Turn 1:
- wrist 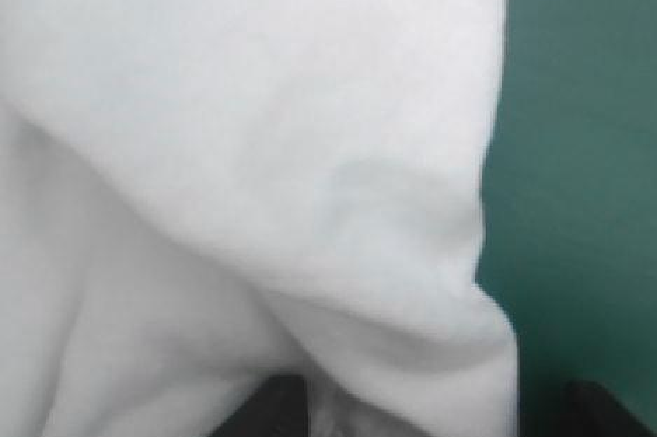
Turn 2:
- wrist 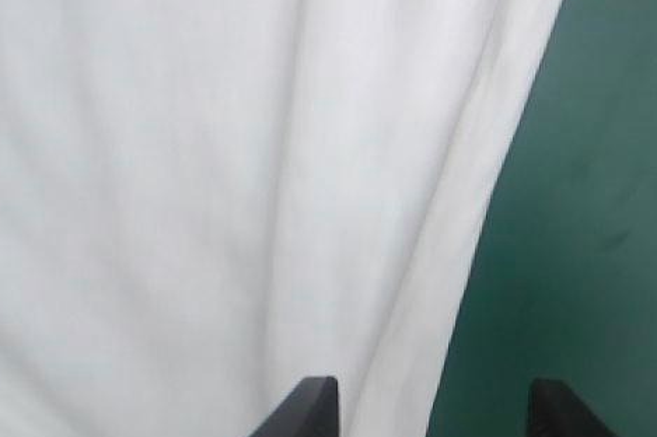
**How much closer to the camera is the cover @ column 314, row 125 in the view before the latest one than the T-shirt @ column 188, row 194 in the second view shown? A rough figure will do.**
100 mm

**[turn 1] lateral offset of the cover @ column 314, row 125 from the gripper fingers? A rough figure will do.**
left by 18 mm

